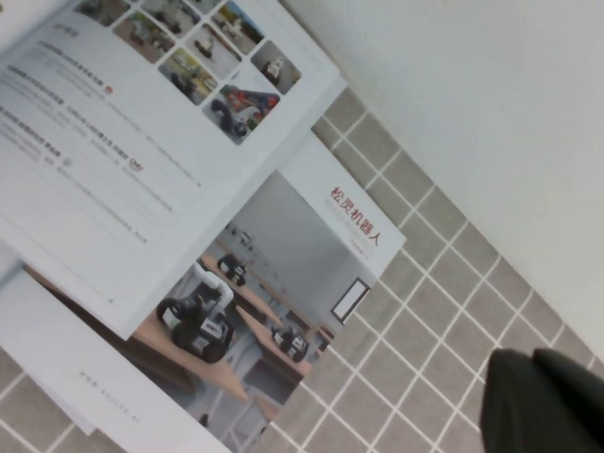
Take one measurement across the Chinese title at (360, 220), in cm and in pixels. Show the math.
Real span ≈ 6.3 cm
Edge pixels: (332, 189), (378, 240)
Span in pixels = sqrt((378 - 332)^2 + (240 - 189)^2) = 69 px
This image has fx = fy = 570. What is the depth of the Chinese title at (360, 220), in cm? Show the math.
Distance = focal length * real span / span in pixels = 570 * 6.3 / 69 = 52.0 cm
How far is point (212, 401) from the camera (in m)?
0.438
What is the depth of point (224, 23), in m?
0.478
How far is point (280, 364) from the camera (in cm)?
46.6
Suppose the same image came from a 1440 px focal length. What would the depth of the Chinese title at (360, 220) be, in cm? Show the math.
Distance = focal length * real span / span in pixels = 1440 * 6.3 / 69 = 131.5 cm
